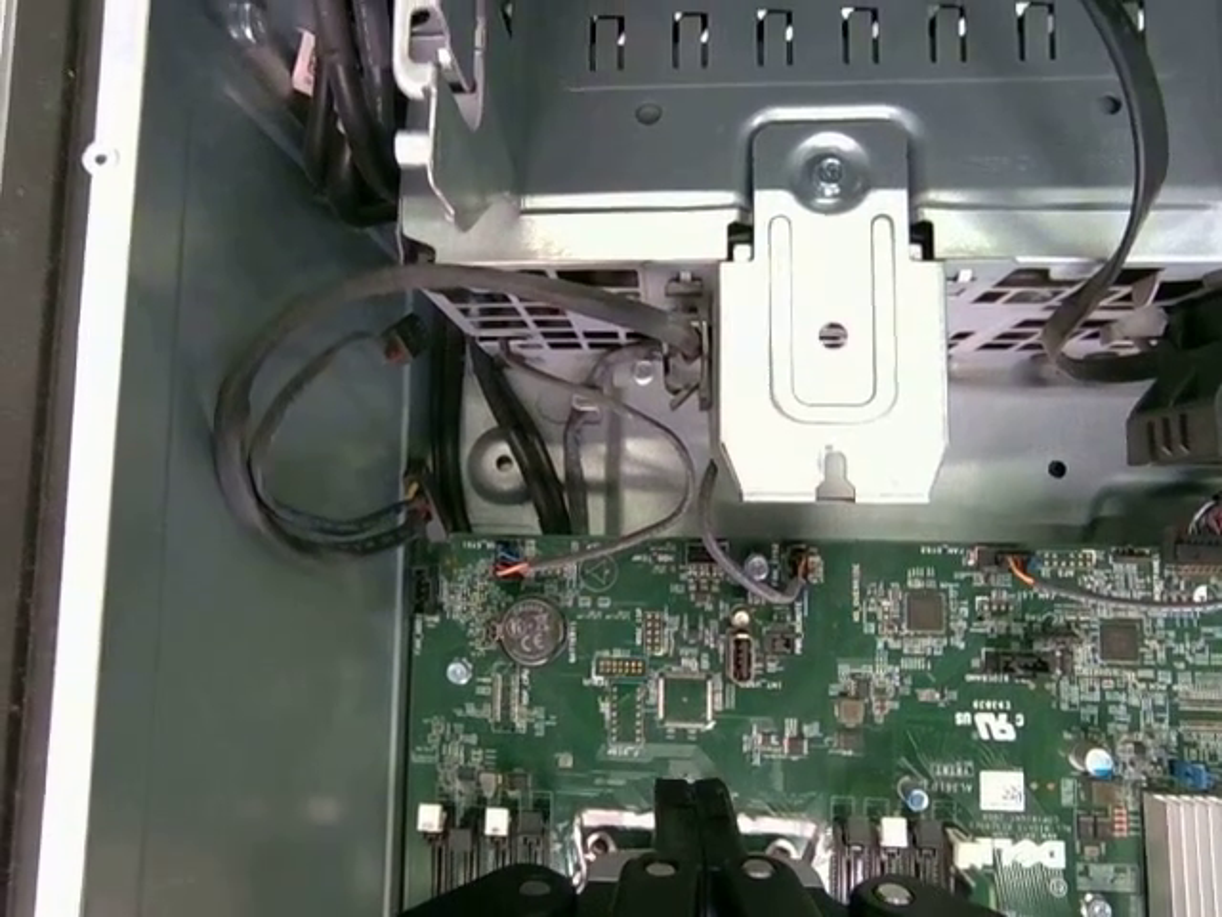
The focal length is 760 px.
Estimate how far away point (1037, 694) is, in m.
0.230
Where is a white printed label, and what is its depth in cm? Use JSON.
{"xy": [1003, 788], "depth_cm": 22.9}
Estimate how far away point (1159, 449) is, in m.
0.182
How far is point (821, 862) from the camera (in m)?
0.229
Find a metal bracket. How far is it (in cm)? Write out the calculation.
Position in the image: (829, 314)
Edge pixels: (831, 123), (831, 497)
Span in pixels = 497 - 123 = 374 px
Real span ≈ 8.2 cm
Distance from the camera = focal length * real span / span in pixels = 760 * 8.2 / 374 = 16.7 cm
